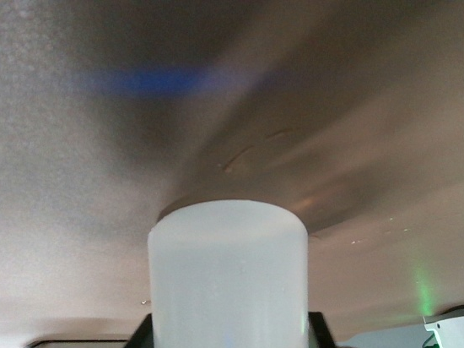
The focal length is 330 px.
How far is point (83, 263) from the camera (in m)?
0.178
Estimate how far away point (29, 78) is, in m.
0.068
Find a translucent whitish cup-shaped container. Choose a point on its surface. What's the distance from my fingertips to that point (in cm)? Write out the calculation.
Where the fingertips would meet: pixel (236, 323), depth ≈ 16.4 cm
Translucent whitish cup-shaped container: pixel (228, 258), depth ≈ 11.7 cm
Forward = object depth - fingertip depth = 11.7 - 16.4 = -4.7 cm
Right of the fingertips ≈ 0.0 cm
Down from the fingertips ≈ -4.0 cm
Total distance = sqrt(forward^2 + right^2 + down^2) = sqrt((-4.7)^2 + 0.0^2 + (-4.0)^2) = 6.2 cm
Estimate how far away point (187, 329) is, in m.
0.116
